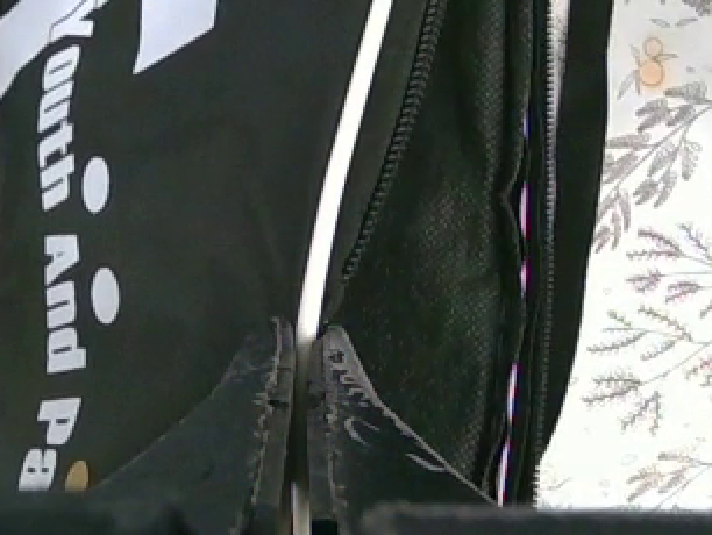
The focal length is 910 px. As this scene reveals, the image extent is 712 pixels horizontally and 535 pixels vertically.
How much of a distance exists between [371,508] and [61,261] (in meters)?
0.153

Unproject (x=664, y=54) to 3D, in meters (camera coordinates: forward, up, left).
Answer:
(0.370, 0.087, -0.125)

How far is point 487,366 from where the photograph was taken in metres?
0.198

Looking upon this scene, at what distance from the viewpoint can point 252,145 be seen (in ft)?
0.553

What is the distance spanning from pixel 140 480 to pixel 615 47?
32.6cm

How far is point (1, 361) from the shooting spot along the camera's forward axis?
225mm

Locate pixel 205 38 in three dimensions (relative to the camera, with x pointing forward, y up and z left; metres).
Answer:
(0.184, 0.047, 0.031)

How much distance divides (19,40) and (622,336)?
24.2cm

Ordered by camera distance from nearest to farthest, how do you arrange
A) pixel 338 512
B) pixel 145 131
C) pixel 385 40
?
pixel 338 512, pixel 385 40, pixel 145 131

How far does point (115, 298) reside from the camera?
19.4 cm

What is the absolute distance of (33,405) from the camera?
0.695 feet

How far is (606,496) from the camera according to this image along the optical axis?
349mm

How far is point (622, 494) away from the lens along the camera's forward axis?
1.150 feet

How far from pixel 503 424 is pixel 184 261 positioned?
0.076 m

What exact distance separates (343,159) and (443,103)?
0.064 m

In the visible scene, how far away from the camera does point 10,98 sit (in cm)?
24.0

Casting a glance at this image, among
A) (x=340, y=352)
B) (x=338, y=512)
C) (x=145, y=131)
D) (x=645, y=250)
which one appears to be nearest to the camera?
(x=338, y=512)

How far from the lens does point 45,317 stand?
213 millimetres

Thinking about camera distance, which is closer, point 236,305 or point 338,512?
point 338,512

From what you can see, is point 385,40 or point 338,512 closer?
point 338,512

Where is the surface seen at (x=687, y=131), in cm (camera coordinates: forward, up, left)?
(37.0, 5.5, -13.3)
